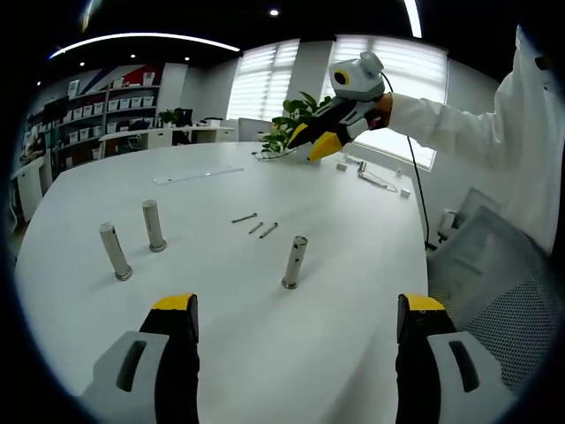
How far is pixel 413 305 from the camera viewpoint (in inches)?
3.21

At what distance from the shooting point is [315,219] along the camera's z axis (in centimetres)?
36.6

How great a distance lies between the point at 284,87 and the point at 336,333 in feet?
11.24

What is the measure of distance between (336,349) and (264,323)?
0.07 meters

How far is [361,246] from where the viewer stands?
30.9cm

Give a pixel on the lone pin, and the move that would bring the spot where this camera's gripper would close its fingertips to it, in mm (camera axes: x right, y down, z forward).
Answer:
(293, 261), offset (-4, -13, 67)

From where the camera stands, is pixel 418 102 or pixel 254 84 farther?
pixel 254 84

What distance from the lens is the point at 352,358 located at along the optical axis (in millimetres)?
129

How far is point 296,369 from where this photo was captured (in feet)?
0.38

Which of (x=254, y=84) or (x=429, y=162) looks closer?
(x=429, y=162)

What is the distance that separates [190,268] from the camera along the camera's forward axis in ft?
0.62

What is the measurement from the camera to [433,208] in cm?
186.2

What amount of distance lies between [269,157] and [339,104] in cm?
59.5

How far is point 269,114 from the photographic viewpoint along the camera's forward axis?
298.2 cm

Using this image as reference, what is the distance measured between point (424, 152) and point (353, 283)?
2349mm

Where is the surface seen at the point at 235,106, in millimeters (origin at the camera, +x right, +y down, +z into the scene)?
(-1279, -2365, 3410)

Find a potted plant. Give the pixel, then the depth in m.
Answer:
(287, 119), 0.780 m

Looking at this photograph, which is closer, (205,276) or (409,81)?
(205,276)

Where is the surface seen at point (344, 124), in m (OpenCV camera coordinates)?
(0.070, -0.126, 0.231)
